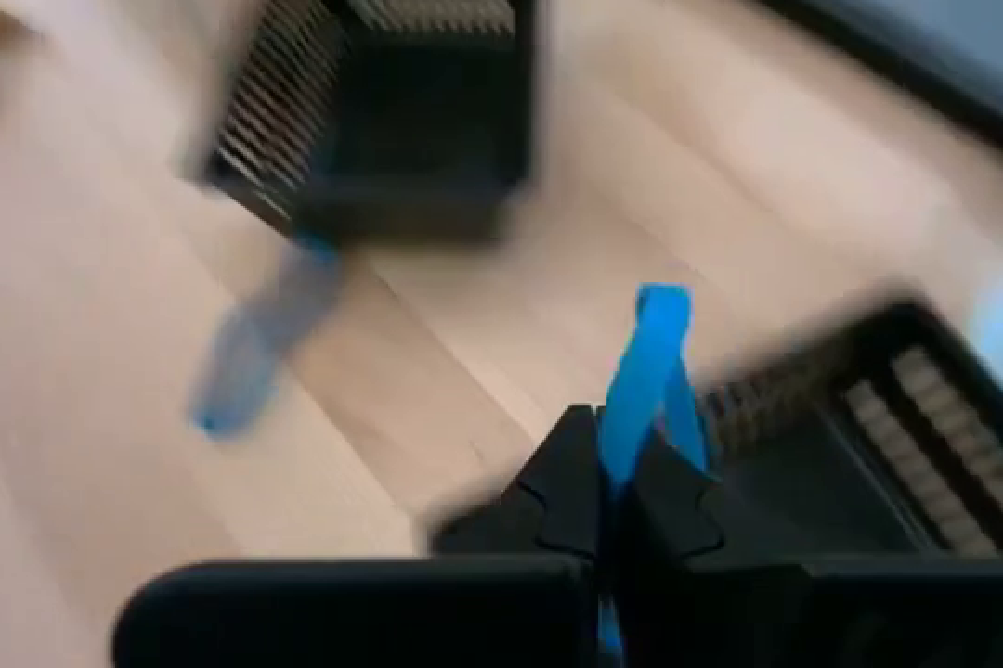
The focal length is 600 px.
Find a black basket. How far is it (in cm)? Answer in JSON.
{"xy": [374, 132], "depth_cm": 27.0}
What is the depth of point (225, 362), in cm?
22.2
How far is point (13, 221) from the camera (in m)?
0.249
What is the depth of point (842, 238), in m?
0.248
